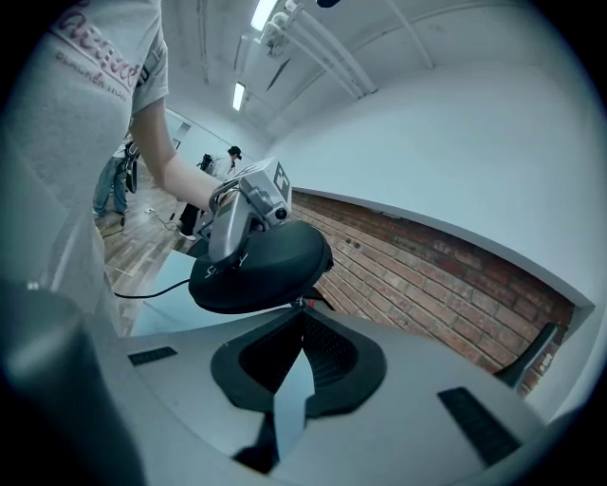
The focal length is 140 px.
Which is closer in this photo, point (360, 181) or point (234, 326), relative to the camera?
point (234, 326)

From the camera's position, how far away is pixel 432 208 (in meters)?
0.453

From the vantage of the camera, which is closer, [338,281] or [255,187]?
[255,187]

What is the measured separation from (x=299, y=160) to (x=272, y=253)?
73.83 inches

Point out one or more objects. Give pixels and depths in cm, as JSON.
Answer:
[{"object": "case", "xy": [259, 264], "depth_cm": 10.4}]

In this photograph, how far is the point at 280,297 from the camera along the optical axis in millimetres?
94

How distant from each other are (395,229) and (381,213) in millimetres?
136

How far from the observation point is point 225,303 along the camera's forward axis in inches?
3.81

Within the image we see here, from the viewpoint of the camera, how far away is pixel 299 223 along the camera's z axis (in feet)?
0.406

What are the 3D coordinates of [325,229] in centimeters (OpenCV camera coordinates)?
(15.7, -8.1, 105.2)

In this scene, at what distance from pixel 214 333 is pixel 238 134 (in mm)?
5353

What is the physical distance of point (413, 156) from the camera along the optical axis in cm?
58.0

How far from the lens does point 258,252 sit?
0.114m

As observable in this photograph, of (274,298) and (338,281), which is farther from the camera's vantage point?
(338,281)

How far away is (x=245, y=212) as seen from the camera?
14.8 cm

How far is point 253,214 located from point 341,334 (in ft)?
0.495

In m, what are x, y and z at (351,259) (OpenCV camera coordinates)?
(0.267, 0.110, 0.793)

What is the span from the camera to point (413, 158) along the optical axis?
22.89 inches
